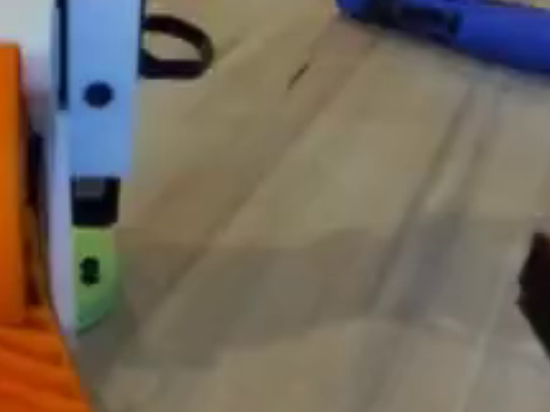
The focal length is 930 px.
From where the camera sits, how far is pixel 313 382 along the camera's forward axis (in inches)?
17.10

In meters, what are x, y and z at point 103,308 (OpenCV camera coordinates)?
(-0.081, 0.049, 0.436)

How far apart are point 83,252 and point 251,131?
20.8 cm

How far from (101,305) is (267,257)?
11.1 cm

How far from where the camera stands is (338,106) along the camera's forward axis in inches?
26.71

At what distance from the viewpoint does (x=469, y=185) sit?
0.612 metres

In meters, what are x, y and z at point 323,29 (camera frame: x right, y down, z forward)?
(0.037, -0.145, 0.792)

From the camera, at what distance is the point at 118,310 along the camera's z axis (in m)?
0.452

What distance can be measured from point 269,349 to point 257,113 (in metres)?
0.242

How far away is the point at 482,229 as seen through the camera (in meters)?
0.573

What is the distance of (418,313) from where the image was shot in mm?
494

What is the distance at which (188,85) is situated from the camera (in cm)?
67.1

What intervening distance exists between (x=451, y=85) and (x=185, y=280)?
332 millimetres

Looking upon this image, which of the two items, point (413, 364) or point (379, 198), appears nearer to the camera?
point (413, 364)

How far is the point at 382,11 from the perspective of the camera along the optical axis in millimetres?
797

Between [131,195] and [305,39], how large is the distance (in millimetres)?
284

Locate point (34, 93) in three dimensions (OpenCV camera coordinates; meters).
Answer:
(-0.047, -0.022, 0.177)

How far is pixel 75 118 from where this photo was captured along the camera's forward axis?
23.5 cm

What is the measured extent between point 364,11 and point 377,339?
405 mm

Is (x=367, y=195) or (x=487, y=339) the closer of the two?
(x=487, y=339)
